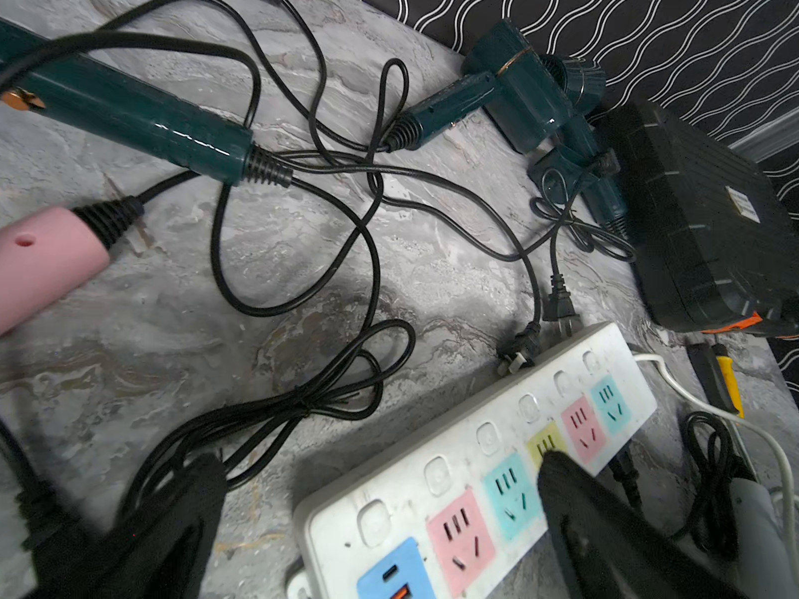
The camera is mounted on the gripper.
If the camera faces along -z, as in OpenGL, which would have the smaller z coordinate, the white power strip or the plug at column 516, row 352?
the plug

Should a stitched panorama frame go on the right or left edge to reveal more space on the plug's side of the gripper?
right

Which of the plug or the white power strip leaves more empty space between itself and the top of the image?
the white power strip

